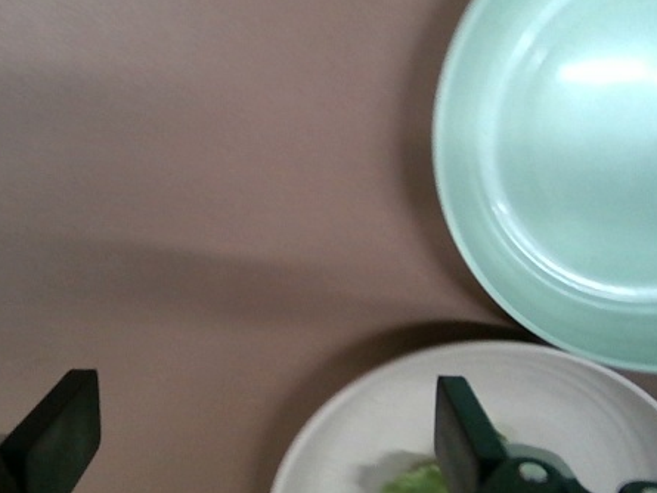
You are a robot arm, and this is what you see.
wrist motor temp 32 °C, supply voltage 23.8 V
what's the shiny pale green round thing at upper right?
It's a plate, partly cut off by the frame.
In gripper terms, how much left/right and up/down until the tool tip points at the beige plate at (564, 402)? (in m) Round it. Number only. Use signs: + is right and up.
[0.13, -0.04]
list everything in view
A pale green plate, a white plate, a small green item on the white plate, and black gripper fingers.
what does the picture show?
A wrist-camera view of a brownish surface with two plates on the right and black gripper fingers at the bottom, one of them over the white plate.
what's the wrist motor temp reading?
32 °C
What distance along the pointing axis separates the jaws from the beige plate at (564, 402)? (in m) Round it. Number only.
0.09
